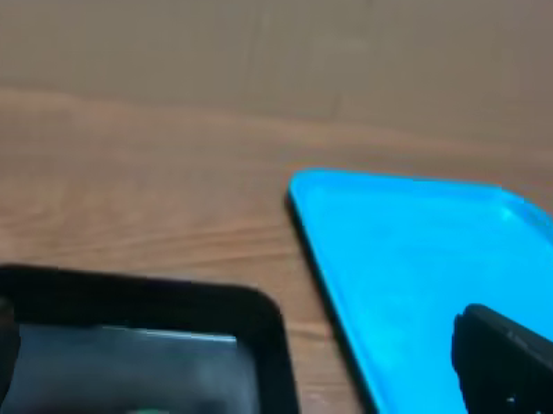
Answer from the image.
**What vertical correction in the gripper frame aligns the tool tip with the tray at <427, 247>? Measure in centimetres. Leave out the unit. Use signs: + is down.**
18.6

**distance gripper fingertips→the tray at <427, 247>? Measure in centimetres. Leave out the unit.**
38.3

